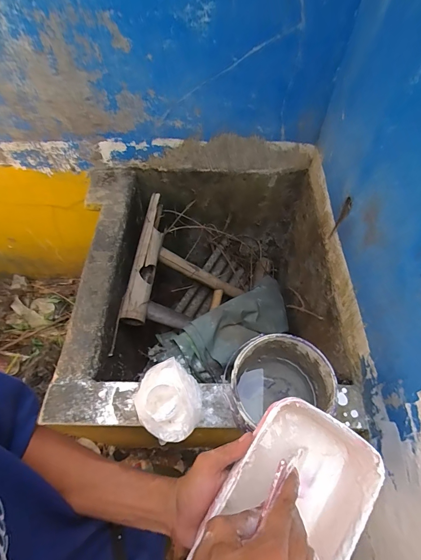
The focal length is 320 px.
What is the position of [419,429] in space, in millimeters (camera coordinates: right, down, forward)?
(342, 246, 528)

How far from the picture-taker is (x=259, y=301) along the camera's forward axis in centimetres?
117.8

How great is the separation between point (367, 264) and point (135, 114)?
808 mm

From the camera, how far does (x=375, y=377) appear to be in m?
0.674

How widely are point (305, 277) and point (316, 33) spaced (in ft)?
2.412

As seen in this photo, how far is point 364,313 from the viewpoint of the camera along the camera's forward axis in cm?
74.1

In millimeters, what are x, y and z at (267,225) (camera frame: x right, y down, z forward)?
(257, -247, 1450)

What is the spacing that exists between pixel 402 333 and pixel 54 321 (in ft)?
5.101

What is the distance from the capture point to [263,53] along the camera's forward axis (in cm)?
85.5

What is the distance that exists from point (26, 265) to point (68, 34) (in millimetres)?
1275

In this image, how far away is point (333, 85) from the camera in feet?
2.980

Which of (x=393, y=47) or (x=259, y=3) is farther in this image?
(x=259, y=3)

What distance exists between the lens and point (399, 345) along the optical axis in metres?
0.602

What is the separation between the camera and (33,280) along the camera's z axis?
1.823 meters

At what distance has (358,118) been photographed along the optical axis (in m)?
0.808

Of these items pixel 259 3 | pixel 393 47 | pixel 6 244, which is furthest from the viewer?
pixel 6 244

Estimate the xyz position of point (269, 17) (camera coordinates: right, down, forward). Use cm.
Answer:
(15.3, -67.6, 82.8)

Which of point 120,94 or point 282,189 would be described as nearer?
point 120,94

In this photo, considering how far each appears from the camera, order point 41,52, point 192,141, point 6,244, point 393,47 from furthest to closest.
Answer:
point 6,244
point 192,141
point 41,52
point 393,47

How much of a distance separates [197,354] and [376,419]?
553 mm

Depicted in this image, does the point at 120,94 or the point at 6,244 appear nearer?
the point at 120,94

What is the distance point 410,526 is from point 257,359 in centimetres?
38.4

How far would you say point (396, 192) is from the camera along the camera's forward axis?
2.034 feet
